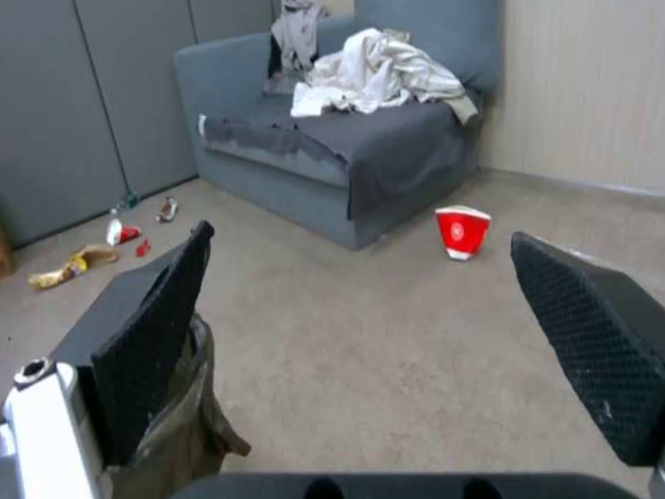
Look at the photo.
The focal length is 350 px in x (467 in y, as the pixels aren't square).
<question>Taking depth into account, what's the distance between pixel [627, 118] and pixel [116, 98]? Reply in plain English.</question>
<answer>2.15 metres</answer>
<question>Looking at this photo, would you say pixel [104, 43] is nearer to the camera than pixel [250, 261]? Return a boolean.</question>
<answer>false</answer>
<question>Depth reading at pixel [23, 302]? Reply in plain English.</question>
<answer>Roughly 1.25 metres from the viewpoint.</answer>
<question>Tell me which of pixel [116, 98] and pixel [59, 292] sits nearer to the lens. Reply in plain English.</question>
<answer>Going with pixel [59, 292].</answer>
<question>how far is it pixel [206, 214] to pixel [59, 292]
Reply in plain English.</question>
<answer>Around 0.59 metres, point to point.</answer>
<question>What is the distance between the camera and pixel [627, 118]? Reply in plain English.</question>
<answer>1.11 metres.</answer>
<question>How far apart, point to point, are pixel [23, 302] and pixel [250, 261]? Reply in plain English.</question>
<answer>It comes to 0.83 metres.</answer>
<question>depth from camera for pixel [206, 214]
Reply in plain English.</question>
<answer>It's roughly 1.61 metres from the lens.</answer>
